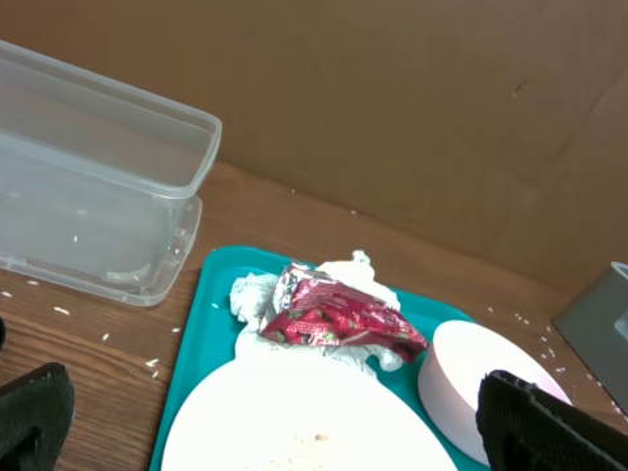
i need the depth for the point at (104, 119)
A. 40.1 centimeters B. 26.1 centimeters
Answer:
A. 40.1 centimeters
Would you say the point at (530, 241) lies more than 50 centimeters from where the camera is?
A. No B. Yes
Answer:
B. Yes
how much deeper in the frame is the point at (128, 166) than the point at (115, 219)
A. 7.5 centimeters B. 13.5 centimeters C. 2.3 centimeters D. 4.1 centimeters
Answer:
B. 13.5 centimeters
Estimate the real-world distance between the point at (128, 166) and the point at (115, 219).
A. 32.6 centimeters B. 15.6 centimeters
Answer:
B. 15.6 centimeters
